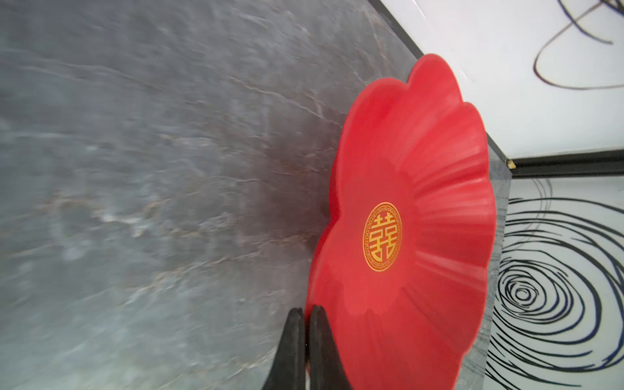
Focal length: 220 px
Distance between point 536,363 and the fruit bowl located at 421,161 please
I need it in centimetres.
They're about 42.1cm apart.
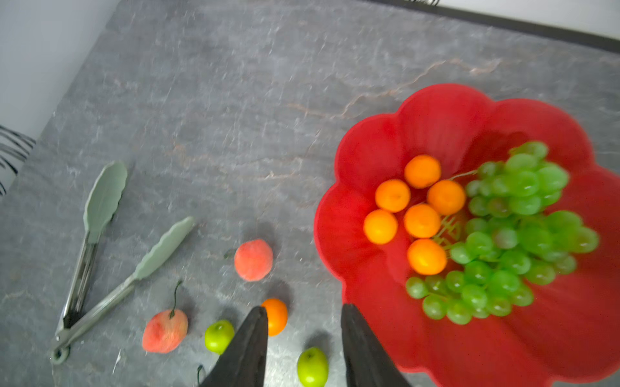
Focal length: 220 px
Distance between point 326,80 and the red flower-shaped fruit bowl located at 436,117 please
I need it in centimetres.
They're about 14.5cm apart.
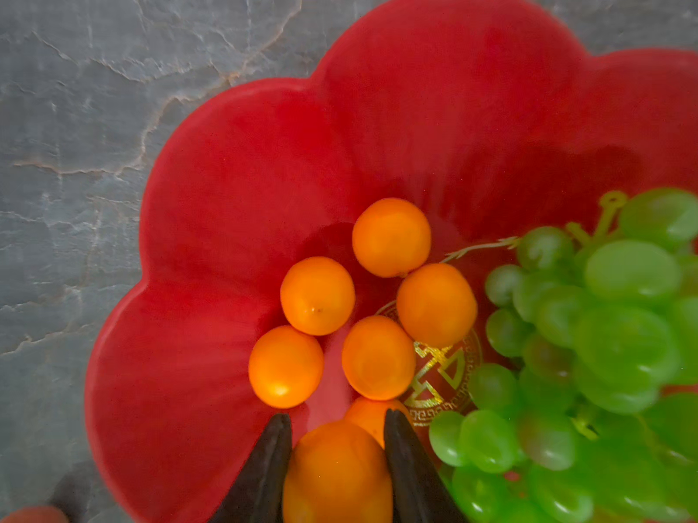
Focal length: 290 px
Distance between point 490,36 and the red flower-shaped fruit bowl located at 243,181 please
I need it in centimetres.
They're about 9.7cm apart.
